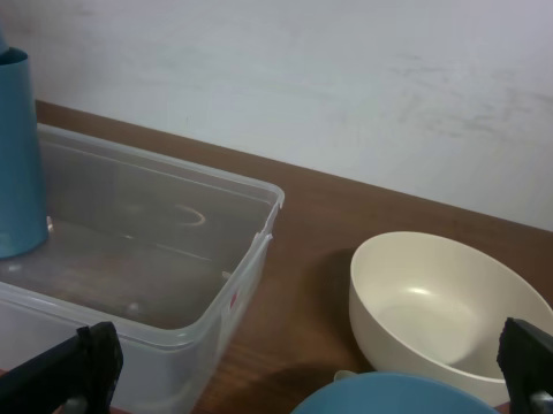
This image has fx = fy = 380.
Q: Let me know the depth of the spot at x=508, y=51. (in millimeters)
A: 477 mm
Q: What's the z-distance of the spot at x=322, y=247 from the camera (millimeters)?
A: 443 mm
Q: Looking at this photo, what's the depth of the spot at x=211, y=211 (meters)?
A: 0.354 m
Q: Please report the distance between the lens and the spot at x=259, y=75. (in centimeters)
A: 59.3 cm
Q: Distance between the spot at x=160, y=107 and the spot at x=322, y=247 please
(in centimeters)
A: 41.0 cm
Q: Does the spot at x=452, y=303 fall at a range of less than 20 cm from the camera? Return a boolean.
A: false
